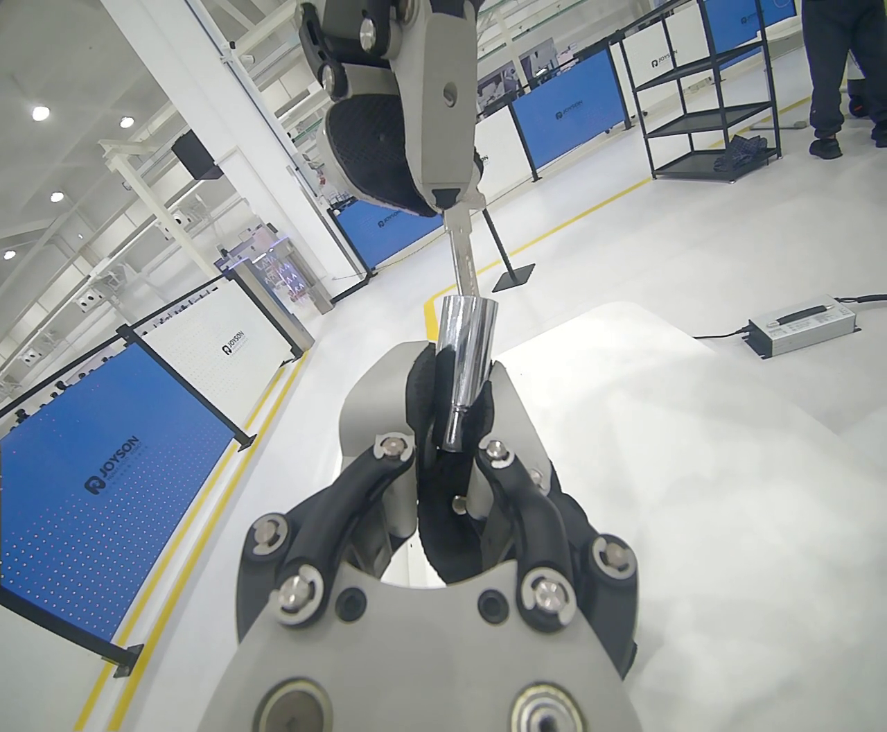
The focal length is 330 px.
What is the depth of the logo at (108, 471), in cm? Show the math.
Real size ≈ 37.4 cm
Opposite edges: (88, 492), (139, 440)
Size in the image = √((139 - 88)² + (492 - 440)²) = 73 px
Distance = focal length × real size / size in the image = 330 × 37.4 / 73 = 169.1 cm
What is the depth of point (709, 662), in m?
0.206
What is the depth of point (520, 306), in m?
2.156
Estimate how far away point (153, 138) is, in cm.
450.1
